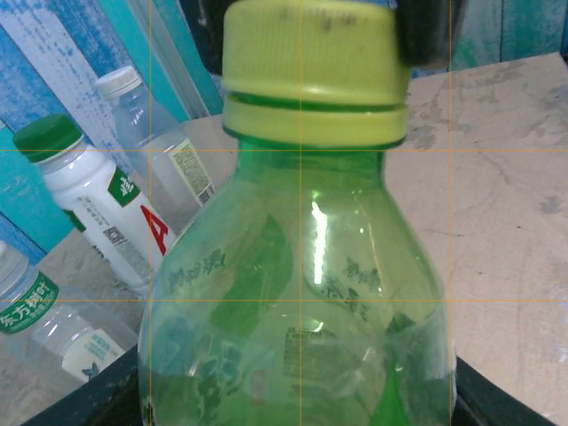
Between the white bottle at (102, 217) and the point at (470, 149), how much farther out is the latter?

approx. 4.9 inches

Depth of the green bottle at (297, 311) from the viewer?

approx. 2.0 inches

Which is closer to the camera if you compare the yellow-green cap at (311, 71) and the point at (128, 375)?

the yellow-green cap at (311, 71)

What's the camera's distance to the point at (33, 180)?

approx. 21.2 inches

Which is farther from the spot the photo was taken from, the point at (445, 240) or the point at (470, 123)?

the point at (470, 123)

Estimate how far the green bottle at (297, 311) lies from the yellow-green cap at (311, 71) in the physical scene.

approx. 1.3 inches

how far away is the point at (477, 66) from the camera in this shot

approx. 23.2 inches

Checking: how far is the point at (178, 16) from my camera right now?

approx. 28.1 inches

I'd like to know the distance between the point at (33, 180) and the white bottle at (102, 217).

approx. 15.0 inches

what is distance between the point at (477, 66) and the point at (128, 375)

approx. 27.3 inches

